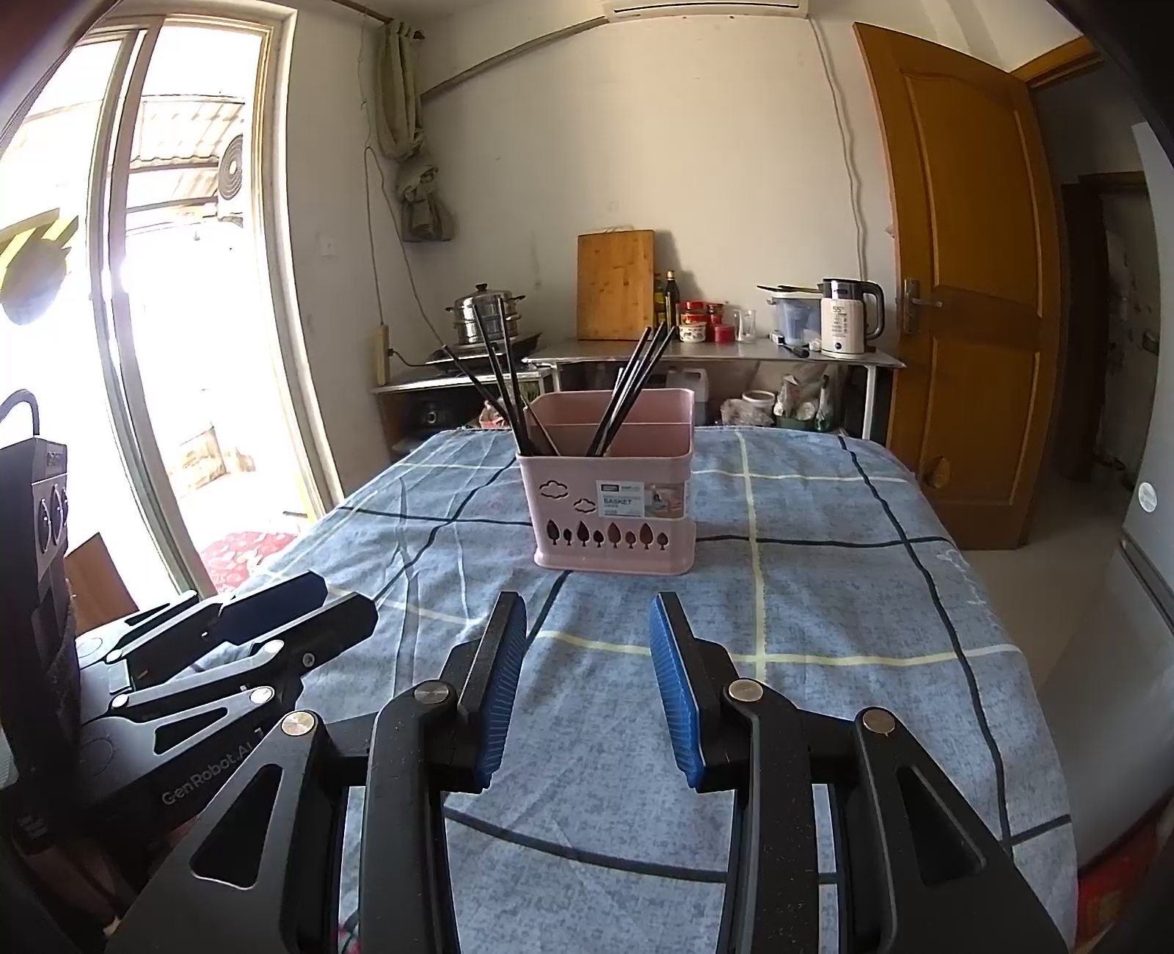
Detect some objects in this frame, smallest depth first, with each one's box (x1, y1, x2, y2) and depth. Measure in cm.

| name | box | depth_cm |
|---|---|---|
| pink plastic basket | [519, 389, 696, 575] | 37.5 |
| white electric kettle | [820, 279, 886, 357] | 109.7 |
| clear plastic container | [771, 293, 822, 347] | 132.0 |
| dark glass bottle | [665, 270, 681, 331] | 157.0 |
| wooden cutting board | [577, 230, 655, 341] | 158.5 |

